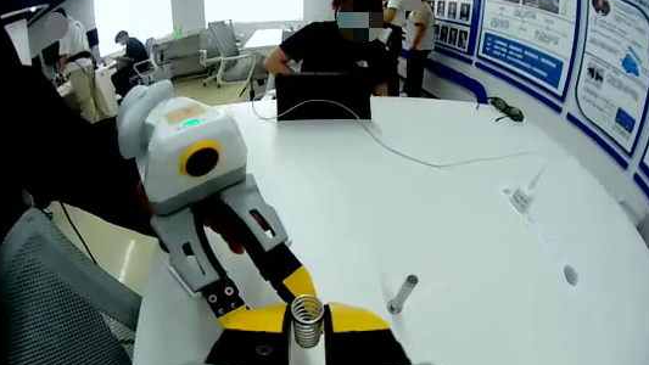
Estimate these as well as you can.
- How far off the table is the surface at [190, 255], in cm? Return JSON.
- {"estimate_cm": 11.5}
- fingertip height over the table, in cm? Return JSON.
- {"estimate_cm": 12.1}
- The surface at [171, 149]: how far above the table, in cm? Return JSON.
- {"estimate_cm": 18.3}
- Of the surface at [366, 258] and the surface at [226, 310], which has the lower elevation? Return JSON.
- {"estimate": "surface at [366, 258]"}
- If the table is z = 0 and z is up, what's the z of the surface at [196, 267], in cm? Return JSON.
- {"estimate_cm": 11.1}
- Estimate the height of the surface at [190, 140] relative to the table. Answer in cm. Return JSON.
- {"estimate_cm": 18.5}
